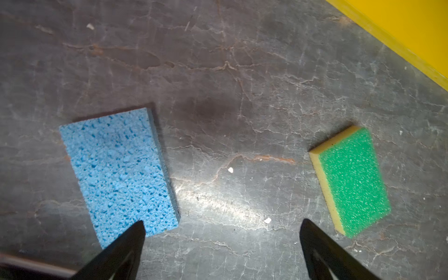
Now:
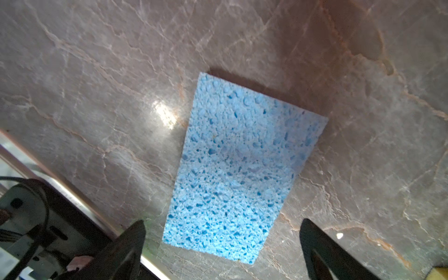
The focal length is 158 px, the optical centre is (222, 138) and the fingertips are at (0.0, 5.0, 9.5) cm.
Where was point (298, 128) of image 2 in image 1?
[133, 122]
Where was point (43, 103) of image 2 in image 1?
out of view
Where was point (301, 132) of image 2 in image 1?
[137, 123]
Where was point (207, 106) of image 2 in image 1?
[73, 141]
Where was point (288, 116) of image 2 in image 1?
[122, 119]
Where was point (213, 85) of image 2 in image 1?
[69, 128]
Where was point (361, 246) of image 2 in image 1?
[251, 168]
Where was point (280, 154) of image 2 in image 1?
[135, 141]
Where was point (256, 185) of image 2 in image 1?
[136, 169]
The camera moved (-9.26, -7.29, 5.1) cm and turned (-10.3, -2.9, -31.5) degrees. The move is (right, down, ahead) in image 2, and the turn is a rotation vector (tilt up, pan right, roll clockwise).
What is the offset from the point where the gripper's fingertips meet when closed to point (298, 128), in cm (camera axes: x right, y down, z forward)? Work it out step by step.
Same point in image 1: (133, 122)
Lens distortion: small
With the camera's turn undone = (133, 122) rotated by (10.3, 2.9, 31.5) degrees = (168, 50)
Shift in x = 168 − 298 = -130 px
Pixels from centre = 168 − 222 = -54 px
Depth = (focal length × move right − pixels from centre × move ahead) ÷ shift = (158 × (-9.26) − (-54) × 5.1) ÷ (-130) = (-1463.08 − (-275.4)) ÷ (-130) = -1187.68 ÷ (-130) = 9.1 cm
Right of the camera = (x − centre x) × depth ÷ focal length = (298 − 222) × 9.1 ÷ 158 = 4.4 cm
Down from the camera = (y − centre y) × depth ÷ focal length = (128 − 138) × 9.1 ÷ 158 = -0.6 cm
Offset = (right, down, depth) − fingertips = (4.4, -0.6, 9.1) − (0.0, 5.0, 9.5) = (4.4, -5.6, -0.4) cm
Between the fingers? no
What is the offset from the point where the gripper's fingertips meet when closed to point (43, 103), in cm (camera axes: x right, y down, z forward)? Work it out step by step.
Same point in image 1: out of view, so can't triangulate
Depth by eye ≈ 10.2 cm
Right of the camera = (x − centre x) × depth ÷ focal length = (43 − 222) × 10.2 ÷ 158 = -11.6 cm
Down from the camera = (y − centre y) × depth ÷ focal length = (103 − 138) × 10.2 ÷ 158 = -2.3 cm
Offset = (right, down, depth) − fingertips = (-11.6, -2.3, 10.2) − (0.0, 5.0, 9.5) = (-11.6, -7.3, 0.7) cm
Between the fingers? no
